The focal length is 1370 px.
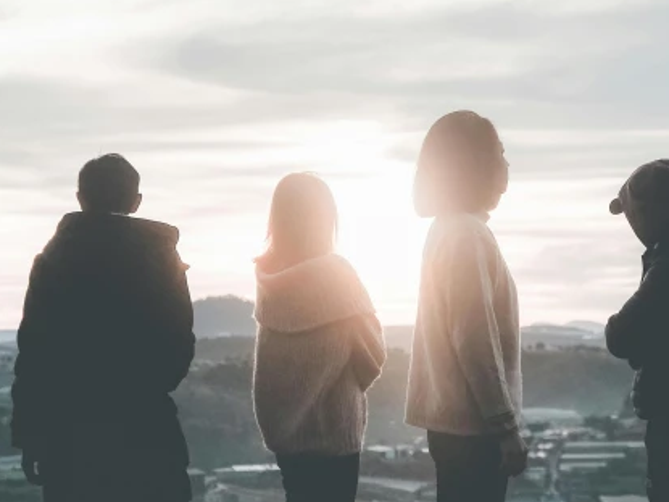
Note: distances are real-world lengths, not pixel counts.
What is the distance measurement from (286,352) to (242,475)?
52.3 metres

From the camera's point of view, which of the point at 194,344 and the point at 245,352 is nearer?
the point at 194,344

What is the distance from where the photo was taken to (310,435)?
5.30 metres

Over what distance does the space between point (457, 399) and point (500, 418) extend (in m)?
0.21

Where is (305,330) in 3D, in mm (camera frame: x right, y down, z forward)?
(-114, 310, 5374)

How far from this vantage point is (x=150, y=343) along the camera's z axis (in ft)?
17.0

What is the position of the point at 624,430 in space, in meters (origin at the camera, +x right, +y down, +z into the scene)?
(16.04, 9.90, 76.09)

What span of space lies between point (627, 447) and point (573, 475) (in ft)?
29.5

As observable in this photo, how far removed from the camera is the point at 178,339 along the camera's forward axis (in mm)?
5227

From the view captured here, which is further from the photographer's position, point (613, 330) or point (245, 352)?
point (245, 352)

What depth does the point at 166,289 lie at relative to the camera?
5.25 metres

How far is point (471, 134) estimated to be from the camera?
206 inches

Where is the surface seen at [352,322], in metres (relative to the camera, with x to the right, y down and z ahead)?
(0.07, 0.28, 5.40)

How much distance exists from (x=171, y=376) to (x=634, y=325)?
69.9 inches

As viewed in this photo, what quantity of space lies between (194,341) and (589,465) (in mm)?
64528

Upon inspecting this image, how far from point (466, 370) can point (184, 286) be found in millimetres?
1143

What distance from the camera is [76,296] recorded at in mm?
5249

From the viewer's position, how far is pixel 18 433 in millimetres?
5266

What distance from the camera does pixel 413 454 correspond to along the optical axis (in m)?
55.7

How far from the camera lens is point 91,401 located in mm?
5184

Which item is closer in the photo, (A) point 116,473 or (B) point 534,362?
(A) point 116,473
